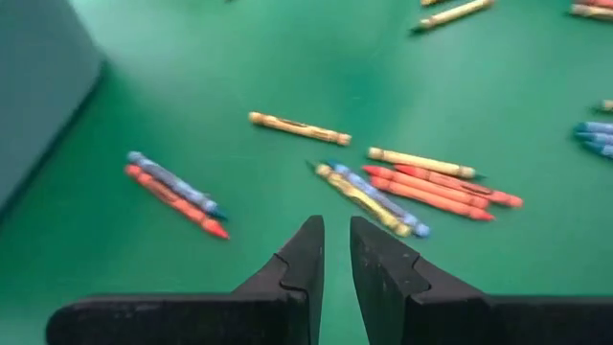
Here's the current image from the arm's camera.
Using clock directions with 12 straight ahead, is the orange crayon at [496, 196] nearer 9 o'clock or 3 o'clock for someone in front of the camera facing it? 9 o'clock
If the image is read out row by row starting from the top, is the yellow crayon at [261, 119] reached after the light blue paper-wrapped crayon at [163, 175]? No
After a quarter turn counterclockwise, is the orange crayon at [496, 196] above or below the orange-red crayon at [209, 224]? Above
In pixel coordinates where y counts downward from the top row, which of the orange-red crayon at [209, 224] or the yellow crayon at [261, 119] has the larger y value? The orange-red crayon
